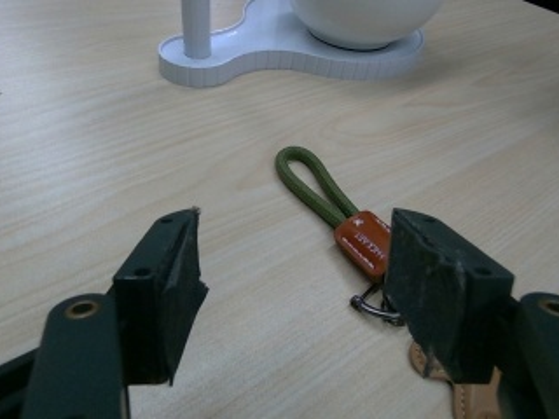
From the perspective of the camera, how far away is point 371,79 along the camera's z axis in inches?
12.25

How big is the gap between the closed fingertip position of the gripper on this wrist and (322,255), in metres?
0.074

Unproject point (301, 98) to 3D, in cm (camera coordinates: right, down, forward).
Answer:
(1.6, -8.1, 27.9)

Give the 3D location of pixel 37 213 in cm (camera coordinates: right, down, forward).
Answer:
(-11.7, 0.2, 17.8)

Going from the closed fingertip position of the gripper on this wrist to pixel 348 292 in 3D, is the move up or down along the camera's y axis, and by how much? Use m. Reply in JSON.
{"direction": "down", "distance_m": 0.030}

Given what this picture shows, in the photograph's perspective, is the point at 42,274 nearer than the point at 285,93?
Yes

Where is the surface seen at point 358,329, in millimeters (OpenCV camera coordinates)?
(33, 50, 160)

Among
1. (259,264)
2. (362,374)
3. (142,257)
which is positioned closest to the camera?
(142,257)

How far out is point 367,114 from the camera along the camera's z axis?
27.5cm

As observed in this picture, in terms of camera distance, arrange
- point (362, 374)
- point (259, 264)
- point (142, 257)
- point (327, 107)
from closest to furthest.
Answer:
point (142, 257), point (362, 374), point (259, 264), point (327, 107)

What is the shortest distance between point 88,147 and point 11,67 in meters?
0.115

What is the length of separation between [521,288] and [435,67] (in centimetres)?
22.8

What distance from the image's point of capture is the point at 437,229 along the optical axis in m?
0.091

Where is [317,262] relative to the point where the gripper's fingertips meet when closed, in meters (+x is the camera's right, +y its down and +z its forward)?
(0.013, 0.018, 0.067)

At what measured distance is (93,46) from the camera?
0.295 m

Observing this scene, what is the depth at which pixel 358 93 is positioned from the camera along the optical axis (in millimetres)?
294

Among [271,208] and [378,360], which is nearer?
[378,360]

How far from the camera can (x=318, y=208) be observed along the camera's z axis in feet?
0.648

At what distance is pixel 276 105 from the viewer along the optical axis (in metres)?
0.269

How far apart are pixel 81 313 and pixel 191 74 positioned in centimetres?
23.1

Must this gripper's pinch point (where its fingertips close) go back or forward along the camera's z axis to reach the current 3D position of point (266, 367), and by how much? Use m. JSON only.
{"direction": "forward", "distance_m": 0.030}

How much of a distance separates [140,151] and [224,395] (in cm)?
14.5

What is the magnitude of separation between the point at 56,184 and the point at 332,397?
16.7 cm

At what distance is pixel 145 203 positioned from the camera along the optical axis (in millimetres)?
192

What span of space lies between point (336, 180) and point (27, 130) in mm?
185

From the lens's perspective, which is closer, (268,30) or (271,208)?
(271,208)

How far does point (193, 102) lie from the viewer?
25.9 centimetres
